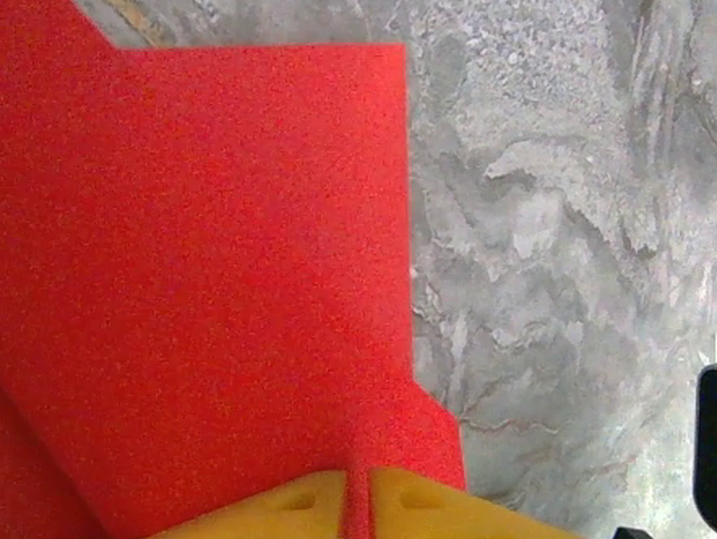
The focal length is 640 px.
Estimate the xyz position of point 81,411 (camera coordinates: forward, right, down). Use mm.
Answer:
(65, -29, 15)

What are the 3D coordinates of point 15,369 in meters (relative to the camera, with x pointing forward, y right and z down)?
(0.060, -0.033, 0.010)

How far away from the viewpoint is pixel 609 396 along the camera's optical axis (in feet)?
0.674

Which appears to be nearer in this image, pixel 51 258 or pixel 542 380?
pixel 51 258

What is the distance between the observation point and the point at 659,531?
0.284 meters

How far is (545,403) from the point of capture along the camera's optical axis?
0.167m

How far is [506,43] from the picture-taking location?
126 millimetres

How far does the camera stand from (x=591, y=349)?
186 mm

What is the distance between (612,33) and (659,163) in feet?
0.200

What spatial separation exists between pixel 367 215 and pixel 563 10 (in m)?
0.084

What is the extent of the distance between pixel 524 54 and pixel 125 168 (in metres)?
0.096

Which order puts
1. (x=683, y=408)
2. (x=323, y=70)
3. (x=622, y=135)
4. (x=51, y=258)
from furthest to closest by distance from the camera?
(x=683, y=408), (x=622, y=135), (x=323, y=70), (x=51, y=258)

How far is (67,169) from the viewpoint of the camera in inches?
2.39

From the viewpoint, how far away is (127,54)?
64 millimetres

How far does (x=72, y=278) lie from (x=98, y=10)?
2.8 cm

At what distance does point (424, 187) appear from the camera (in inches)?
4.43

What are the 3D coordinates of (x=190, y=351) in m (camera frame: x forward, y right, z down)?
(0.072, -0.019, 0.009)

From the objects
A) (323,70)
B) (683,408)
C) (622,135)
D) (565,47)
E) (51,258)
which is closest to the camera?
(51,258)

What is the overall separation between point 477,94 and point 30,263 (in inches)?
3.46

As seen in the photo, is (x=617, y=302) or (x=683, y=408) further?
(x=683, y=408)

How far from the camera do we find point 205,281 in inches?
2.85

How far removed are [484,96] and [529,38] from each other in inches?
0.84

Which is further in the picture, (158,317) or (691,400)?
(691,400)
